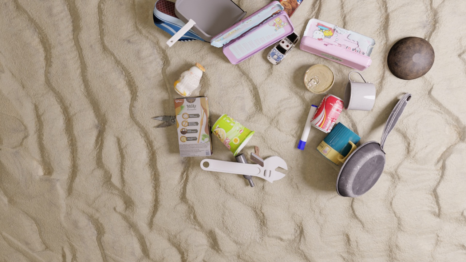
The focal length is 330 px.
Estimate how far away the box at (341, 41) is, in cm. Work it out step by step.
Edge pixels: (302, 35), (371, 60)
Actual span ≈ 20.6 cm
Apparent span = √((371 - 302)² + (60 - 35)²) = 73 px
Distance = focal length · actual span / apparent span = 330 · 20.6 / 73 = 93.1 cm
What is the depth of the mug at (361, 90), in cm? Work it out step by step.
Edge pixels: (357, 71), (357, 110)
Actual span ≈ 11.0 cm
Apparent span = 110 - 71 = 39 px
Distance = focal length · actual span / apparent span = 330 · 11.0 / 39 = 93.1 cm
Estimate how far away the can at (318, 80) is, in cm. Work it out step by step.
Edge pixels: (303, 79), (334, 79)
Actual span ≈ 9.0 cm
Apparent span = 334 - 303 = 31 px
Distance = focal length · actual span / apparent span = 330 · 9.0 / 31 = 95.8 cm
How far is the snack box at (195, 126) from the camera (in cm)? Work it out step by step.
Edge pixels: (191, 97), (196, 156)
Actual span ≈ 18.9 cm
Apparent span = √((196 - 191)² + (156 - 97)²) = 59 px
Distance = focal length · actual span / apparent span = 330 · 18.9 / 59 = 105.7 cm
